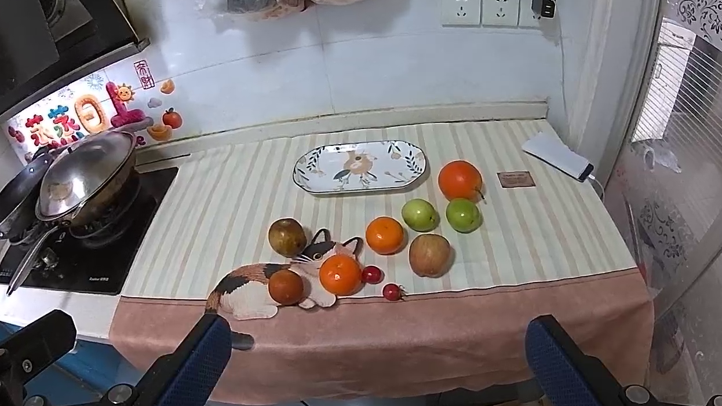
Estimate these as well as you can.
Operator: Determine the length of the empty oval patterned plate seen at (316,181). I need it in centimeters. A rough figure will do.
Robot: Best guess, 29 centimeters.
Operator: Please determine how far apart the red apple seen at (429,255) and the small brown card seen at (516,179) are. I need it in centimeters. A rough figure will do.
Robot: Just about 30 centimeters.
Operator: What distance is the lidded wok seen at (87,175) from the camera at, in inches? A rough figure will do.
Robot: Maybe 23 inches.
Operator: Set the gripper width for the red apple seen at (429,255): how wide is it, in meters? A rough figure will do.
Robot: About 0.07 meters across.
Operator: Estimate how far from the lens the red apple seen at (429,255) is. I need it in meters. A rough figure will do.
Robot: Maybe 0.54 meters.
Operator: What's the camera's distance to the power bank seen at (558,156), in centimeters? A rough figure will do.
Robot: 73 centimeters.
